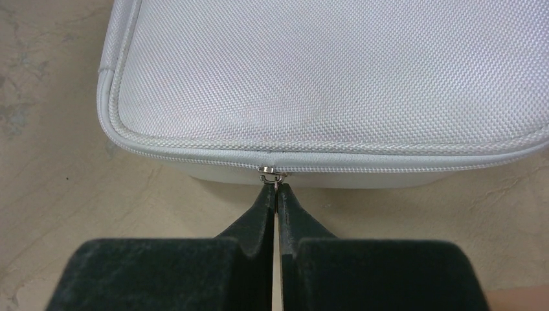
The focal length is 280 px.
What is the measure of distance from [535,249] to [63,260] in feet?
1.13

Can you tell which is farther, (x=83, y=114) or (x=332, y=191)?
(x=83, y=114)

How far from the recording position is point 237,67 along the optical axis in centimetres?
13.4

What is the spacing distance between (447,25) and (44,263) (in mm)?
322

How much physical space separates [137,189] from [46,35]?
198 mm

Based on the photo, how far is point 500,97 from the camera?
0.372 ft

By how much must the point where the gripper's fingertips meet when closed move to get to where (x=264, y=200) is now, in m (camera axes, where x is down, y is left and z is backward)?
(0.001, 0.005, 0.034)

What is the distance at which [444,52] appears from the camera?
122 mm

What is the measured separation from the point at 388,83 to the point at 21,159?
31.4 centimetres

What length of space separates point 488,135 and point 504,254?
12.0cm

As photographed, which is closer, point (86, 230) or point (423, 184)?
point (423, 184)

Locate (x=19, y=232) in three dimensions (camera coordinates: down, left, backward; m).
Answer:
(0.062, 0.223, -0.237)

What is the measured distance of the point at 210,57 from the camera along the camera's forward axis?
0.14 metres

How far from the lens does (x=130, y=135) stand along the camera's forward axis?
0.447 ft

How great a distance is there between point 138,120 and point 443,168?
0.14 m

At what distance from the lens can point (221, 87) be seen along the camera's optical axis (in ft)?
0.44

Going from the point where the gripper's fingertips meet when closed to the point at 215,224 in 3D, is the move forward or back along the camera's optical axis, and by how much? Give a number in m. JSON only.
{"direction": "forward", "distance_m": 0.065}

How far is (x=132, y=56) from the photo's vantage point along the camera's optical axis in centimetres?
14.7

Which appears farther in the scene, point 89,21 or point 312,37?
point 89,21

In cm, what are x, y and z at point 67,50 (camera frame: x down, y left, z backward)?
(-10.7, 20.9, -27.3)

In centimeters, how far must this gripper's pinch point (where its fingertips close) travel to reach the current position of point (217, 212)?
8.5

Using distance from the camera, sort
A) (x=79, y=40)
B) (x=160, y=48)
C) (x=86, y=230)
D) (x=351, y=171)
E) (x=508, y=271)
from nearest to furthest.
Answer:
(x=351, y=171)
(x=160, y=48)
(x=508, y=271)
(x=86, y=230)
(x=79, y=40)

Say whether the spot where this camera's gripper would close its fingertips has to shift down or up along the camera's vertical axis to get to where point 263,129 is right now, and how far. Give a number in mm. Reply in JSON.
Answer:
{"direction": "up", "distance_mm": 29}

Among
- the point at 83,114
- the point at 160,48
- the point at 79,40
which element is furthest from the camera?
the point at 79,40

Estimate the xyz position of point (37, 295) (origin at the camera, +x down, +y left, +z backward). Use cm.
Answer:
(10.8, 19.4, -22.3)

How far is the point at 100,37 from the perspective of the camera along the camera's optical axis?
27.1 cm

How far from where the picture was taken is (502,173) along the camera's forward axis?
0.632ft
